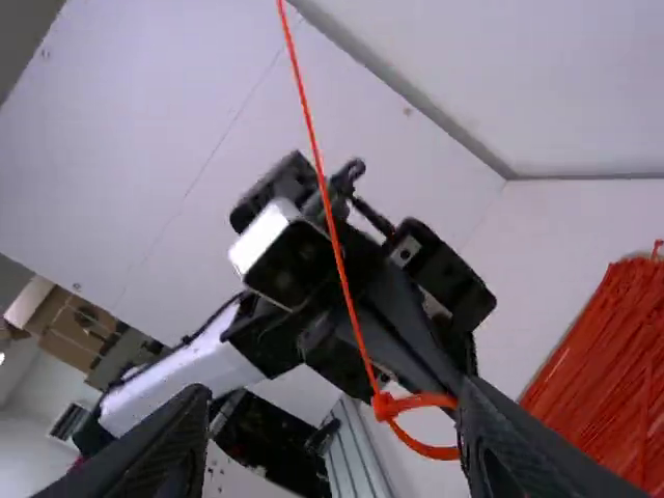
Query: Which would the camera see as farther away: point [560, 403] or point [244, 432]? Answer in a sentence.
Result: Point [244, 432] is the more distant one.
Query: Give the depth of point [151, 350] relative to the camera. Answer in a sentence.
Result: The depth is 1651 mm.
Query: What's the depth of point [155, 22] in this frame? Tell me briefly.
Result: Roughly 807 mm.
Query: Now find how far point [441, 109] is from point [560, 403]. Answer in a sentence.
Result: I get 671 mm.
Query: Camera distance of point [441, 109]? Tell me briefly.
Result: Around 939 mm.
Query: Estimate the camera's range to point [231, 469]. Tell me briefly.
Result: Looks like 470 mm.
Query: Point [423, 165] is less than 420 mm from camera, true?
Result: No.
